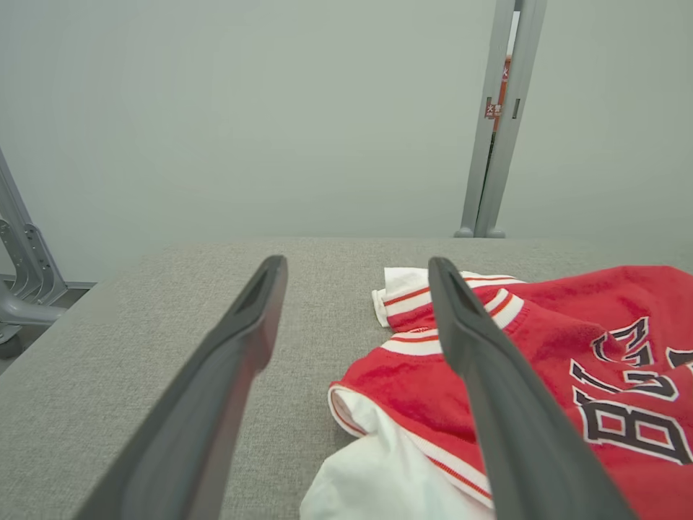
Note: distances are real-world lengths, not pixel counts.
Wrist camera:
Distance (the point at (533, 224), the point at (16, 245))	120cm
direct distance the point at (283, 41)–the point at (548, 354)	61cm
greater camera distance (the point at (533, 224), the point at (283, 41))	the point at (533, 224)
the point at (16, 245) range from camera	82cm
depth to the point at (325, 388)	25cm
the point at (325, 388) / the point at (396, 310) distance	8cm
